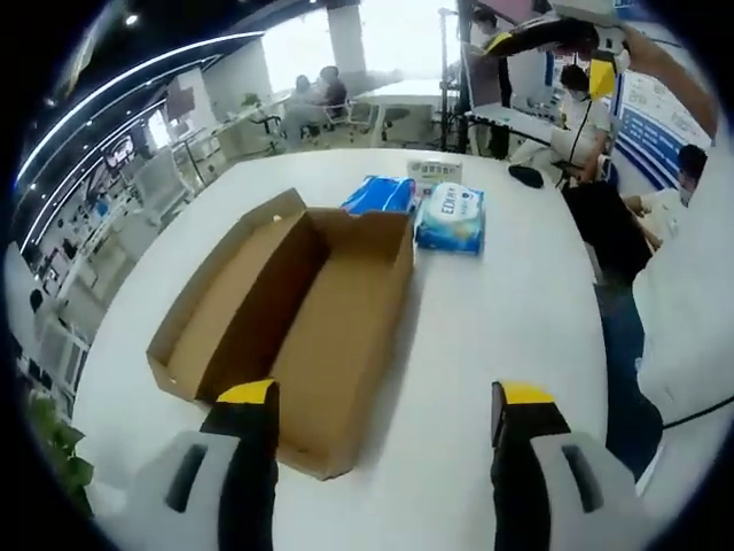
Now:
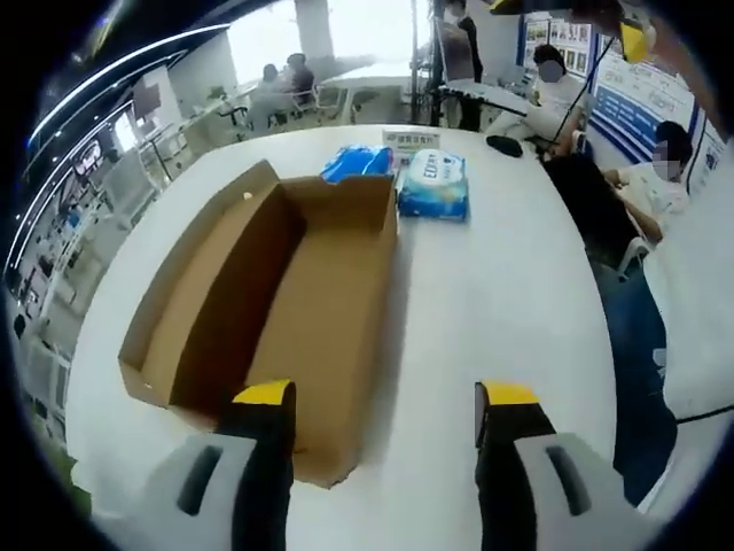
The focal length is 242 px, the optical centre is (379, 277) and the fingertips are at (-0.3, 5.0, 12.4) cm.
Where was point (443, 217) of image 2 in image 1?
[458, 251]
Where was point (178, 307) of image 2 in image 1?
[207, 314]
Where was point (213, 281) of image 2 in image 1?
[243, 299]
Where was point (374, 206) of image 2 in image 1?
[390, 241]
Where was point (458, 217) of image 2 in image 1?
[472, 252]
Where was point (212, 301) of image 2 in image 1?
[241, 315]
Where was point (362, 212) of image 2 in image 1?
[380, 245]
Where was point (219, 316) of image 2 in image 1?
[246, 328]
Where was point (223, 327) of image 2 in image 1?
[248, 338]
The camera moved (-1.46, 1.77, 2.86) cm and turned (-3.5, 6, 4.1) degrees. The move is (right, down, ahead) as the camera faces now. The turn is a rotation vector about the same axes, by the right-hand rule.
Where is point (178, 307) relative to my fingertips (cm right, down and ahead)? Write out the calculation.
Same point in image 1: (207, 314)
Lens distortion: too large to triangulate
Depth ≈ 21.9 cm
Right of the camera ≈ -24.9 cm
Down from the camera ≈ 3.6 cm
Offset = (right, down, depth) − fingertips = (-24.9, 3.6, 21.9) − (-0.3, 5.0, 12.4) = (-24.6, -1.4, 9.5) cm
Between the fingers? no
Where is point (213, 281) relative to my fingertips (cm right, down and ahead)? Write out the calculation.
Same point in image 1: (243, 299)
Lens distortion: too large to triangulate
Depth ≈ 19.0 cm
Right of the camera ≈ -15.7 cm
Down from the camera ≈ 0.4 cm
Offset = (right, down, depth) − fingertips = (-15.7, 0.4, 19.0) − (-0.3, 5.0, 12.4) = (-15.4, -4.6, 6.6) cm
Between the fingers? no
